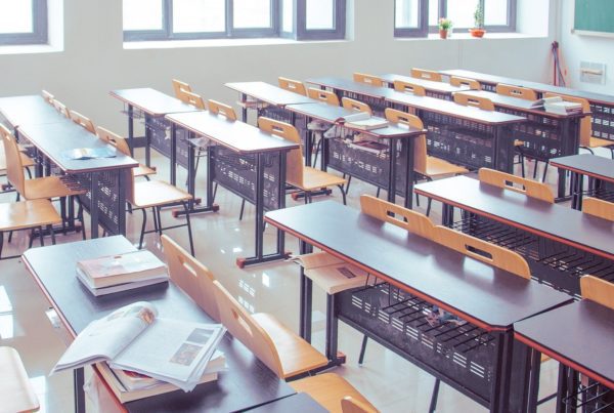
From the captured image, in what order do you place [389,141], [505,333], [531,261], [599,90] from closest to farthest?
1. [505,333]
2. [531,261]
3. [389,141]
4. [599,90]

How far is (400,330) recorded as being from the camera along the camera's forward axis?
3229 mm

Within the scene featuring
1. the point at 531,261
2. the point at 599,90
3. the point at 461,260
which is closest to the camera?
the point at 461,260

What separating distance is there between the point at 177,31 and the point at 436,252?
641cm

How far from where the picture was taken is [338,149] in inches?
250

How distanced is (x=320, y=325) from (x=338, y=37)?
5.86 m

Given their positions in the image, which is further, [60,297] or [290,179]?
[290,179]

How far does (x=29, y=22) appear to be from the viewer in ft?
26.7

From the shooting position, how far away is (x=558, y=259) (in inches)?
145

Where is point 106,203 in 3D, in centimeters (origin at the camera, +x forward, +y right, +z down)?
(498, -117, -2)

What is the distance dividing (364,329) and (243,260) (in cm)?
186

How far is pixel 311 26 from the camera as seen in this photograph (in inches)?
372

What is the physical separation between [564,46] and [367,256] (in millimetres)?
8852

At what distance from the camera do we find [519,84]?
26.8ft

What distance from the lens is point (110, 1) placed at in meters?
7.95

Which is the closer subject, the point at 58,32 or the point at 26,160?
the point at 26,160

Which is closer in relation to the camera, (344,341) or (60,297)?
(60,297)

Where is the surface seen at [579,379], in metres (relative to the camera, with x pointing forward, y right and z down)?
(2.58, 0.83, 0.53)

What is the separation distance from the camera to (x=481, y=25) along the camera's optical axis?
11.0m

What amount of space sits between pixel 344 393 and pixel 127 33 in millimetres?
6579

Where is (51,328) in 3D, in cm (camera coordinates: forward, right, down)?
(425, -128, 61)

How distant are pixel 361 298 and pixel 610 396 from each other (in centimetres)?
112

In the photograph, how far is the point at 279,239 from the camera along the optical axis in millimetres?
5305
